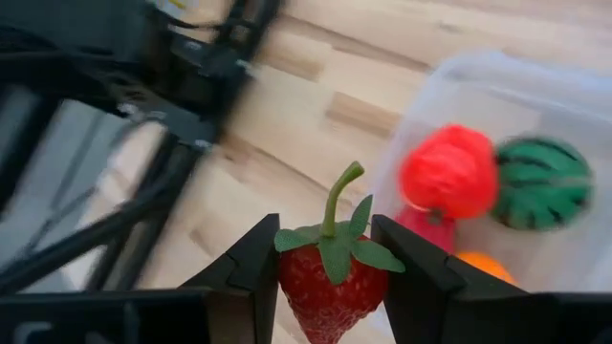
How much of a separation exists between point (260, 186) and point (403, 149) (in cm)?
18.7

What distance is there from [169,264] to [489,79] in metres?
0.39

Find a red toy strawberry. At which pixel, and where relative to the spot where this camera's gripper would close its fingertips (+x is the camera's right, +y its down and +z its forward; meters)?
[327,288], offset (-0.004, 0.011, -0.028)

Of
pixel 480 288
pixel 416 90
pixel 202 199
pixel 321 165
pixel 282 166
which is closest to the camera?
pixel 480 288

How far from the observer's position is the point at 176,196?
0.40m

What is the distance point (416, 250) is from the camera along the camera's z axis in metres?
0.08

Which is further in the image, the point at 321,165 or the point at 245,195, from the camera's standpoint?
the point at 245,195

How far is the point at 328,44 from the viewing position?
0.35m

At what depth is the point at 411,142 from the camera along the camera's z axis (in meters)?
0.21

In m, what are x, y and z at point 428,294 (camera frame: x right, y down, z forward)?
(0.028, 0.027, 0.070)

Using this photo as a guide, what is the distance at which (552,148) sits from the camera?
0.18m

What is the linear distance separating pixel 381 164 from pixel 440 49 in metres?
0.12

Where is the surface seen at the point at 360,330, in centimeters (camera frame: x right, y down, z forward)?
(4.8, 13.4, 26.6)

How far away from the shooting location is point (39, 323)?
35 mm

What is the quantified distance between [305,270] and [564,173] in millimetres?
173

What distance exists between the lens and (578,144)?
0.22 metres

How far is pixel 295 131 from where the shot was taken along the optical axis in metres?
0.34

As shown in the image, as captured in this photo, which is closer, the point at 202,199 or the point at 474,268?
the point at 474,268
